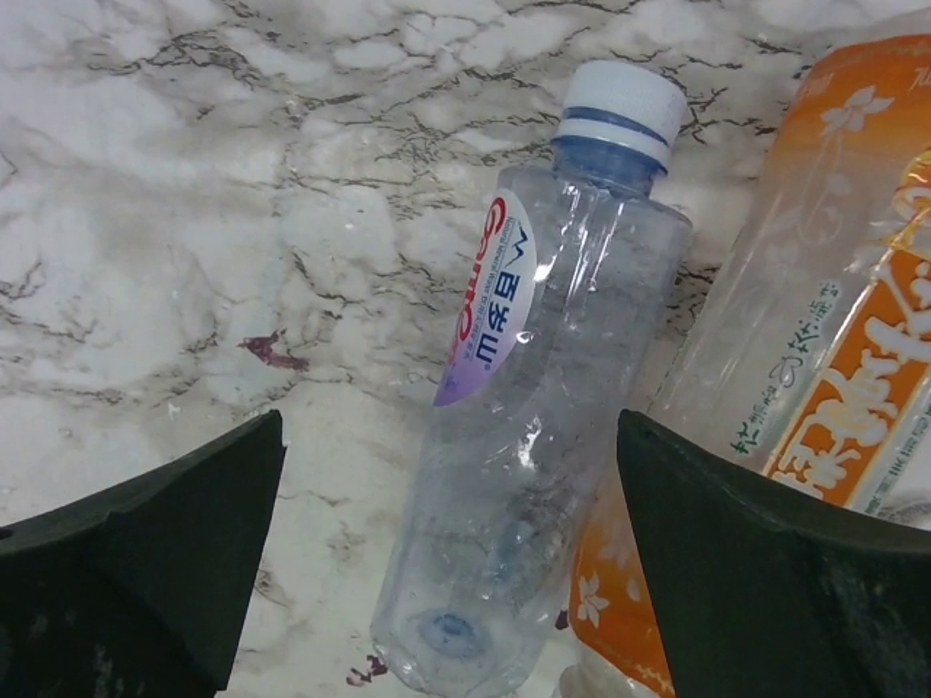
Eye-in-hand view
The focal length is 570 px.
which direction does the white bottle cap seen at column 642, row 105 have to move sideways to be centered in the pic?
left
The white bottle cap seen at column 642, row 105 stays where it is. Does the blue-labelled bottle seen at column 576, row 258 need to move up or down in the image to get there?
up
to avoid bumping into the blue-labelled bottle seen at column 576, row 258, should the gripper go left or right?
left
